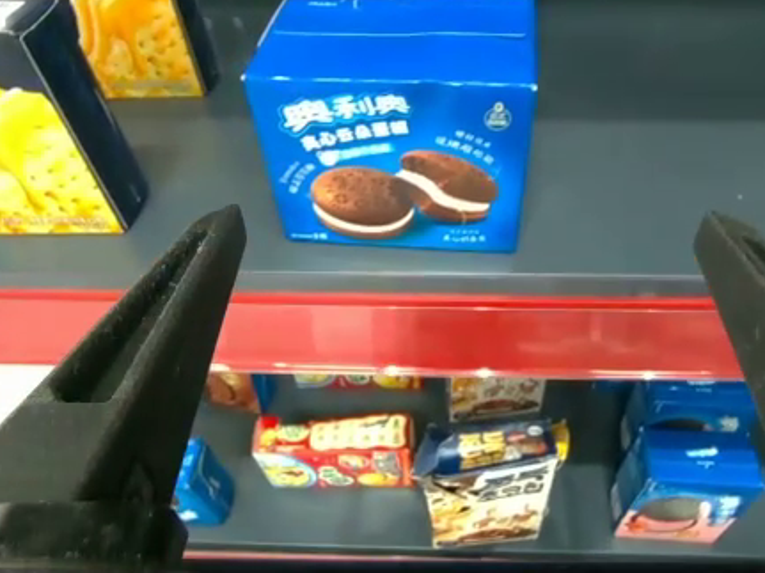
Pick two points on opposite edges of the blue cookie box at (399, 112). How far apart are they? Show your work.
Physical span ≈ 10.7 cm
Edges: (251, 105), (531, 120)
Span in the image = √((531 − 251)² + (120 − 105)²) = 280 px
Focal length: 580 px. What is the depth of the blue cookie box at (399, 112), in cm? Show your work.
Distance = focal length × physical span ÷ span in the image = 580 × 10.7 ÷ 280 = 22.2 cm
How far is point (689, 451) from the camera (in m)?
0.49
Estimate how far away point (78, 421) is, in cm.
7.3
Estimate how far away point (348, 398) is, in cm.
65.0
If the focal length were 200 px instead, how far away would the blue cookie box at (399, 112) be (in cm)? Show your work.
Distance = focal length × physical span ÷ span in the image = 200 × 10.7 ÷ 280 = 7.6 cm
